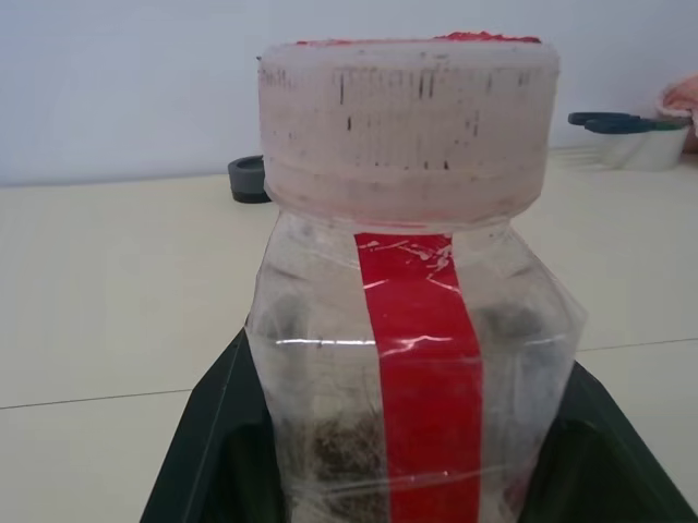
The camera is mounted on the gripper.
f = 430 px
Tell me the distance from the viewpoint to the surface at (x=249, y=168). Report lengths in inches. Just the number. 19
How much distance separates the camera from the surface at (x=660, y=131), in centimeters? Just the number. 48
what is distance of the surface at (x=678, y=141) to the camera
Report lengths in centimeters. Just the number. 48
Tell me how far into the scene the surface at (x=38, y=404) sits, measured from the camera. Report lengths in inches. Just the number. 9
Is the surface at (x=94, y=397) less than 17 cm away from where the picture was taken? no
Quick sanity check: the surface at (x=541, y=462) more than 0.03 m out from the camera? yes
